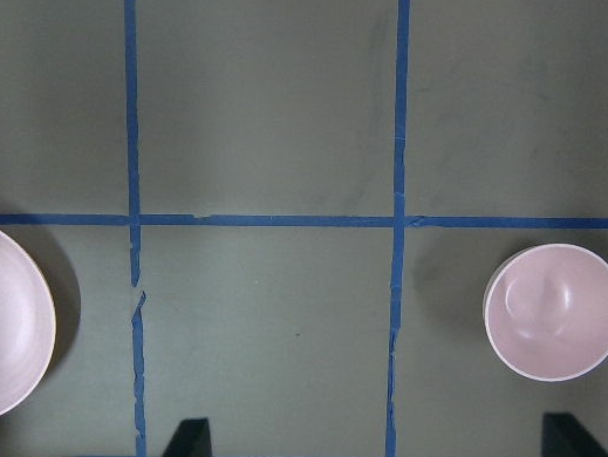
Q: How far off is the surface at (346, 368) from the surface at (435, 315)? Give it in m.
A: Best guess: 0.098 meters.
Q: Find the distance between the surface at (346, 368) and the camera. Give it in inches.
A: The depth is 20.3 inches.
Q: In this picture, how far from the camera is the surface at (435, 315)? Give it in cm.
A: About 50.9 centimeters from the camera.
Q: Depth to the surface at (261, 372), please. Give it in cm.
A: The camera is 52.0 centimeters from the surface at (261, 372).
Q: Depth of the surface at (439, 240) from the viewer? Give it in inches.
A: Approximately 19.7 inches.
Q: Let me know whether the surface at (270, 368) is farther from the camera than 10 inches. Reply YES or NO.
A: YES
